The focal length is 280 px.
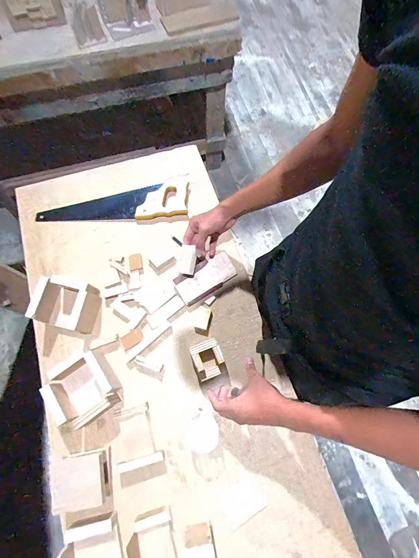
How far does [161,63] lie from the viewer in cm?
100.9

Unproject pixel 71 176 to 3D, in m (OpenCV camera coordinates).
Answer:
(-0.394, -0.292, 0.797)

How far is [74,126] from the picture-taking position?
1.206 m

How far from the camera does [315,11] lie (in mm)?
2026

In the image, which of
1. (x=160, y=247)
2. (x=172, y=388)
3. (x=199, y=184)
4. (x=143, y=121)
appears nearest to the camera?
(x=172, y=388)

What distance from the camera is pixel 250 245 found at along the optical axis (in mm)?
1568

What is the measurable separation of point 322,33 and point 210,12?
128.8cm

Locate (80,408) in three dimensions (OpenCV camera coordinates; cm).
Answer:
(-27.1, 27.4, 58.9)

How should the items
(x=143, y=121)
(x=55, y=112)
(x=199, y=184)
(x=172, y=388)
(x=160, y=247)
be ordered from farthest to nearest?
1. (x=143, y=121)
2. (x=55, y=112)
3. (x=199, y=184)
4. (x=160, y=247)
5. (x=172, y=388)

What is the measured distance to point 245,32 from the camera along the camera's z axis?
6.290ft

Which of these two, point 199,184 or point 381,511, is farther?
point 381,511

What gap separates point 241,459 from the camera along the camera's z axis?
0.573 m

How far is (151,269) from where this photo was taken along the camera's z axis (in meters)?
0.700

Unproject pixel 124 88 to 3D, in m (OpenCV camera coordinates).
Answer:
(-0.325, -0.731, 1.073)

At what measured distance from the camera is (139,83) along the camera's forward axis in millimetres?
1064

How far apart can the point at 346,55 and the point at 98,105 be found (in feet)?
5.497

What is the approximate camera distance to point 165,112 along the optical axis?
1281 millimetres

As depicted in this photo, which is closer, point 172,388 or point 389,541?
point 172,388

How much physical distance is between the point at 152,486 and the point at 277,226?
1.317m

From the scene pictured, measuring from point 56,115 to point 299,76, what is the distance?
163.4cm

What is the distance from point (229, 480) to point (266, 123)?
1916mm

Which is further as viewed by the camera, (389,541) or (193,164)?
(389,541)

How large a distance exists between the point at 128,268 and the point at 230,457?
480 millimetres
